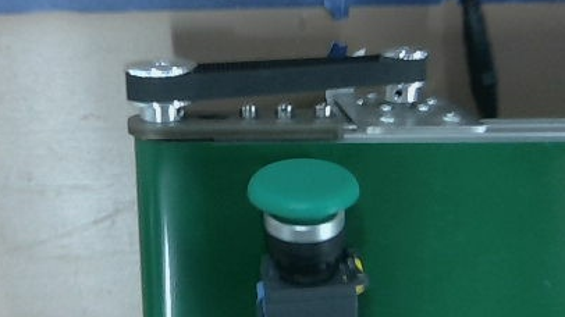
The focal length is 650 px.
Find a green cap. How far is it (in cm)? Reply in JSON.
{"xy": [302, 191], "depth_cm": 23.4}
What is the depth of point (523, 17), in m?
0.304
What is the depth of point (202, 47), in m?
0.307
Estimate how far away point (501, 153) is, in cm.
24.4
